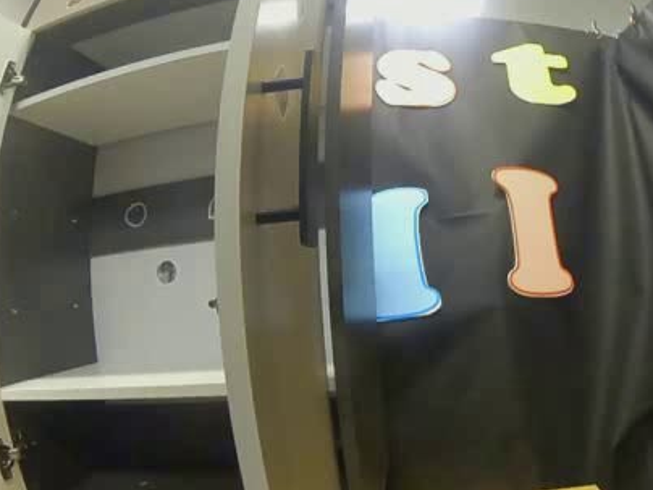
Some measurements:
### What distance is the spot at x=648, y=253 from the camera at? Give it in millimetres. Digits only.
971

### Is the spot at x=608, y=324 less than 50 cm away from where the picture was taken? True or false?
False

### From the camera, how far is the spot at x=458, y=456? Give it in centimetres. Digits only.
88.1

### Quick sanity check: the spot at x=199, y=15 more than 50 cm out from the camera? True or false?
True

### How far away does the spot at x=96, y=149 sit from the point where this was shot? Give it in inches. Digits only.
39.1

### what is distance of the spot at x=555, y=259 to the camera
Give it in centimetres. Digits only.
95.3

